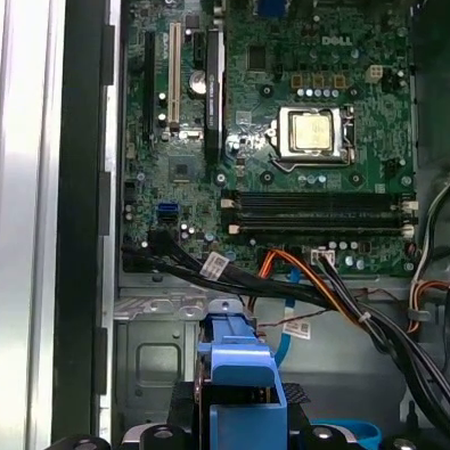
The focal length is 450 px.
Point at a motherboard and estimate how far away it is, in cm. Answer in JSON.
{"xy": [268, 139], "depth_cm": 38.8}
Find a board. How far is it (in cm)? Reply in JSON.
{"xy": [313, 48], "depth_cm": 39.6}
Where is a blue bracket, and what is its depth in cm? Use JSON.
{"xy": [247, 440], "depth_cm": 11.1}
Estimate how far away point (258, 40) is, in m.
0.396
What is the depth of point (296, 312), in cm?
33.6
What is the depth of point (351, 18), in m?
0.400
